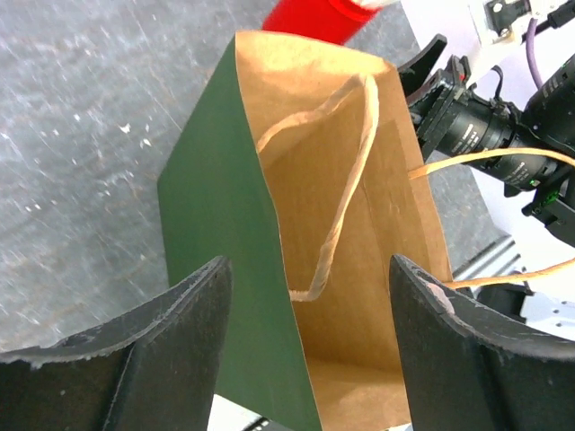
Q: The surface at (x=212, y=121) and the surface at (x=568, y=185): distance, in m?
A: About 0.291 m
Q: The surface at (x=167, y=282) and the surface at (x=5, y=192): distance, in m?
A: About 0.166 m
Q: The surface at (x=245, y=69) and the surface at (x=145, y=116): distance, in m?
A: About 0.254 m
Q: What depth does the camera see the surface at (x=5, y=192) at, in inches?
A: About 14.4 in
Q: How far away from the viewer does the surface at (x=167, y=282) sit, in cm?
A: About 41.8 cm
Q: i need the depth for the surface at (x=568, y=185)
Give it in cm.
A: About 30.8 cm
